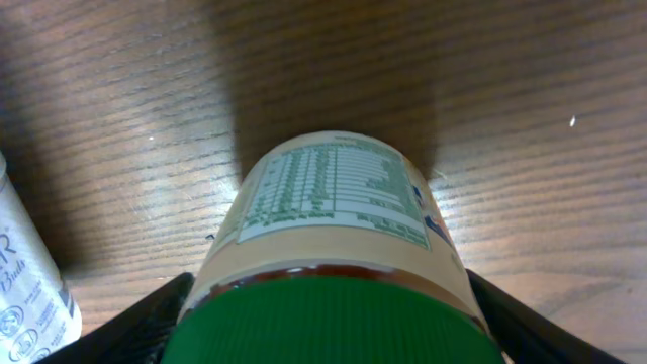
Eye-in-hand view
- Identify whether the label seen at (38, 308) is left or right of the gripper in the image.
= left
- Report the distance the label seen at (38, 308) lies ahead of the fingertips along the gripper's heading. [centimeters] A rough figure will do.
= 1
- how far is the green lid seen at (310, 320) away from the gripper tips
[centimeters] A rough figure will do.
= 4
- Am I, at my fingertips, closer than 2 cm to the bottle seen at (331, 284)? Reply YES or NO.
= NO
